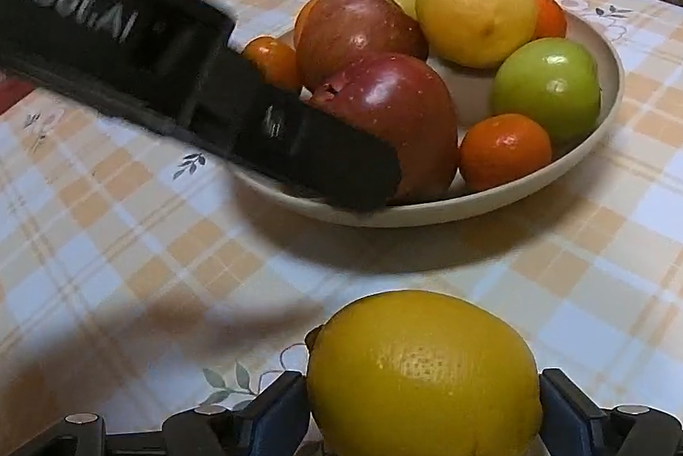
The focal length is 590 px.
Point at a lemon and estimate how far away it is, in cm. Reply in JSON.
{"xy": [420, 385], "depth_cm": 11.7}
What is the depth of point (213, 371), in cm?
20.3
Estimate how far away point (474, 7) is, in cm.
23.8
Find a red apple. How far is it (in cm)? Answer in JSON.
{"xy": [394, 96], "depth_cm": 19.9}
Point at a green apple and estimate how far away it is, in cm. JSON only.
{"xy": [548, 82], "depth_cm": 22.9}
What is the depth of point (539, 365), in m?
0.19
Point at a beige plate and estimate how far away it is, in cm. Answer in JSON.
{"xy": [469, 85], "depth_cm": 29.2}
